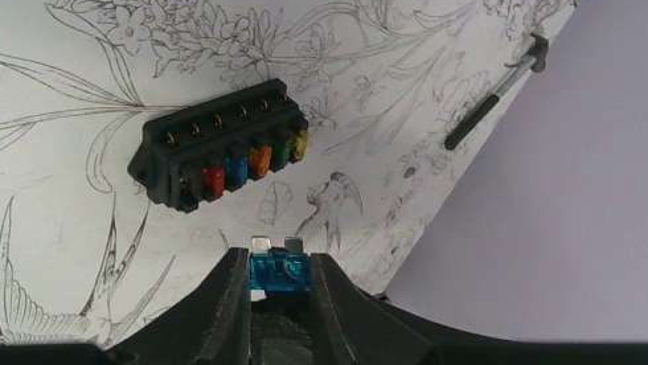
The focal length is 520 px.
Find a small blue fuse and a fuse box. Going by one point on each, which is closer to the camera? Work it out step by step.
Small blue fuse: pixel (282, 271), depth ≈ 14.7 cm
Fuse box: pixel (220, 143), depth ≈ 27.5 cm
Compare the depths: 14.7 < 27.5
Answer: small blue fuse
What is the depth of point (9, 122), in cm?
21.5
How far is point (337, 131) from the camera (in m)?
0.401
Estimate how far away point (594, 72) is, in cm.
61.5
